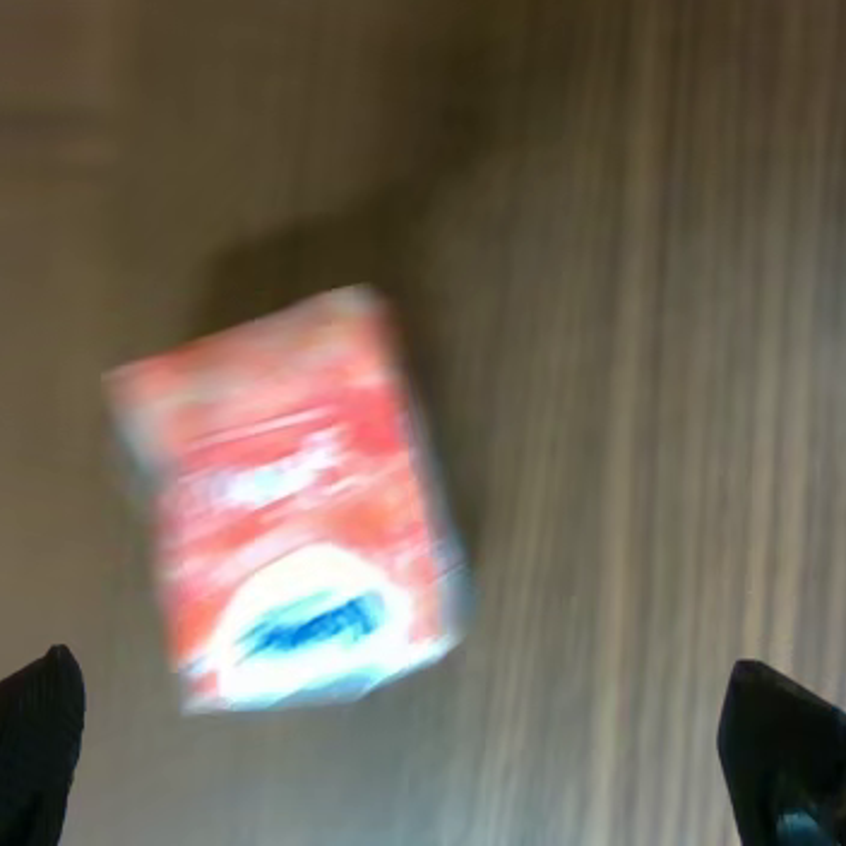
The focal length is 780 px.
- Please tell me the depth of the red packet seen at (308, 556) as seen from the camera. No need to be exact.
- 15 cm
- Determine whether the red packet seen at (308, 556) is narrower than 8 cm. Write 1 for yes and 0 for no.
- 1
